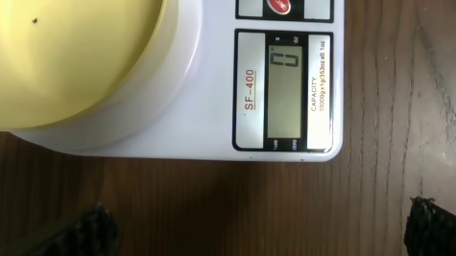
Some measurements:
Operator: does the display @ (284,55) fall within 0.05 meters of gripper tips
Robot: no
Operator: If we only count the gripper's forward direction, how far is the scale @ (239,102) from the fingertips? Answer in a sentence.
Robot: The along-axis distance from the fingertips to the scale @ (239,102) works out to 0.088 meters.
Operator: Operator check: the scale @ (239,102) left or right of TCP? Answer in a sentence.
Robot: For alignment with the scale @ (239,102), the direction of travel is left.
